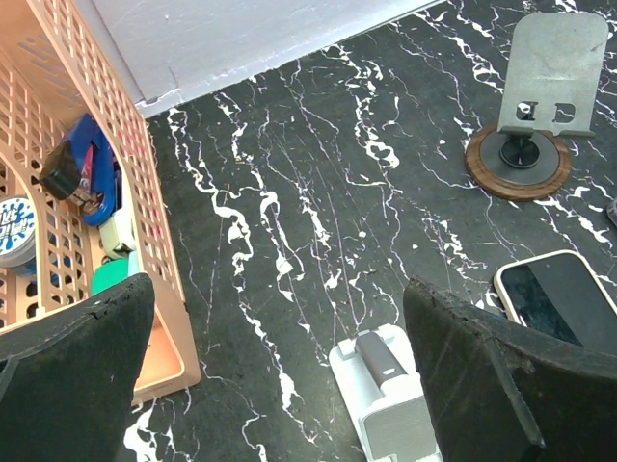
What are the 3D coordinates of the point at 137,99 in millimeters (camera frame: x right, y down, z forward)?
(-209, -161, 497)

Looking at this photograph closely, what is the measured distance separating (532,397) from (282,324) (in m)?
0.299

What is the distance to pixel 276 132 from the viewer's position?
468mm

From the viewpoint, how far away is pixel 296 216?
414 mm

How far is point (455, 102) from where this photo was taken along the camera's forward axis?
46.4cm

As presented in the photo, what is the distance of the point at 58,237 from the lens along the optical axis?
0.353 metres

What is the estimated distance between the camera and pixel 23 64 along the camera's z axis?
38.2 centimetres

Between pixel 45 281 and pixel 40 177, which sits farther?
pixel 40 177

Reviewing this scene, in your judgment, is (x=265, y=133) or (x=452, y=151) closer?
(x=452, y=151)

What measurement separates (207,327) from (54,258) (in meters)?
0.144

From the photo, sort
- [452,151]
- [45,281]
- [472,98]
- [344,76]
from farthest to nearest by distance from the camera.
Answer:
1. [344,76]
2. [472,98]
3. [452,151]
4. [45,281]

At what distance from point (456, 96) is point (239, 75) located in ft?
0.845

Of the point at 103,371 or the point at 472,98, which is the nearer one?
the point at 103,371

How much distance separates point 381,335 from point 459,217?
14.5 cm

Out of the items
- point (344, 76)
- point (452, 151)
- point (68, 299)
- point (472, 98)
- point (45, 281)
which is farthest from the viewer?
point (344, 76)

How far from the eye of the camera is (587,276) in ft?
1.146

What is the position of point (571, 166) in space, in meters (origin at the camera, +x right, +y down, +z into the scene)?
(0.252, -0.062, 0.412)

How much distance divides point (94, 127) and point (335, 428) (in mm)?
397

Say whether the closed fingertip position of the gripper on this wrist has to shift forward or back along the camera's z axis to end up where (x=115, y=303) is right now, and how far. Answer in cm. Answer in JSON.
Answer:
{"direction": "back", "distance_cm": 3.6}

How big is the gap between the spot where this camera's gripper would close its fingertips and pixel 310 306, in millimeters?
225

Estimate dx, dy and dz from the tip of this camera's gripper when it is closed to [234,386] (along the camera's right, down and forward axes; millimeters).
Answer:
(-50, 110, 193)

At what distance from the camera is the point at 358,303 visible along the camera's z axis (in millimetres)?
367

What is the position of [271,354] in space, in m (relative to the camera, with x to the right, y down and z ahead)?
(-0.032, 0.105, 0.352)

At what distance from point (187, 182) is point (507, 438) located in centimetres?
41.1

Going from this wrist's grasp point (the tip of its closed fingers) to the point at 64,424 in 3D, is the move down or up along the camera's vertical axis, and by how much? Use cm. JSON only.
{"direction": "down", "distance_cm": 2.2}

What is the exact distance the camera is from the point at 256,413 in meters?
0.330

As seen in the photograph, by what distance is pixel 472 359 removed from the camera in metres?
0.098
